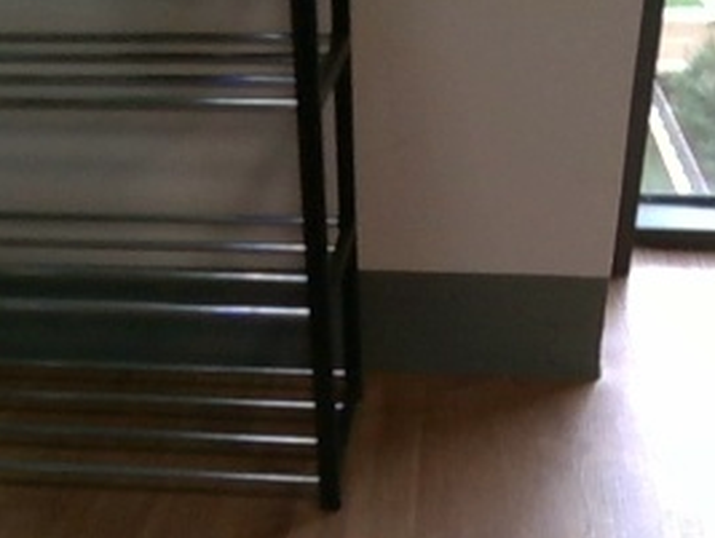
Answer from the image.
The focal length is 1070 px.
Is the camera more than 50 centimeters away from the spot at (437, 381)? Yes.
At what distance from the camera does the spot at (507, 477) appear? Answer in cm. 95.8 centimeters.
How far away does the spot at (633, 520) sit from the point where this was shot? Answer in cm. 89.5 centimeters.
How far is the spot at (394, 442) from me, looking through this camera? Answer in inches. 40.1 inches.
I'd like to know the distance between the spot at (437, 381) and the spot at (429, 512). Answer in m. 0.226 meters.
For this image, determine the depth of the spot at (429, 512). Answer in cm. 91.4 centimeters.
